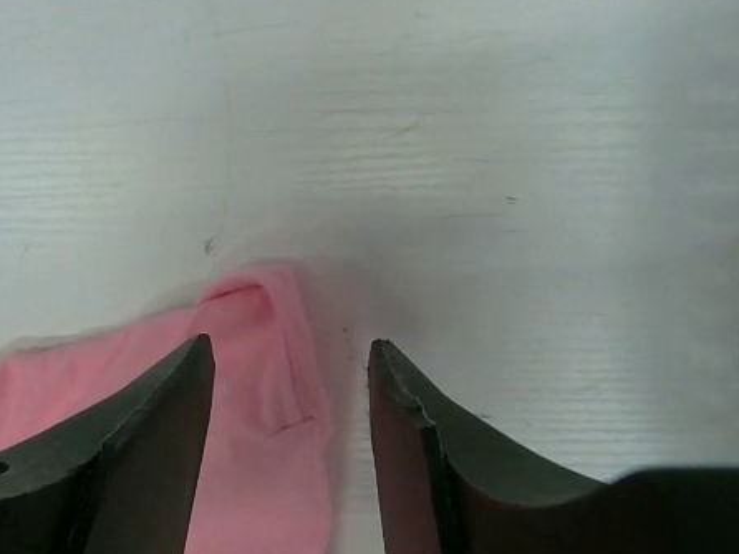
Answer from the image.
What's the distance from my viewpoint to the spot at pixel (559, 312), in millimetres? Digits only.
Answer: 190
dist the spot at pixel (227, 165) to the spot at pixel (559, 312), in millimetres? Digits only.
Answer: 107
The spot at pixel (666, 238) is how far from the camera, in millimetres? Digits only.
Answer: 182
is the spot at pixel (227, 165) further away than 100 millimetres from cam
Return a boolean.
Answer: true
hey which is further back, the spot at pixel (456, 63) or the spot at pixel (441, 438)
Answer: spot at pixel (456, 63)
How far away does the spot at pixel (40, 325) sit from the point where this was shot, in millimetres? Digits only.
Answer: 216
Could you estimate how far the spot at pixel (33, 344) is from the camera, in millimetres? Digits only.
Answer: 218
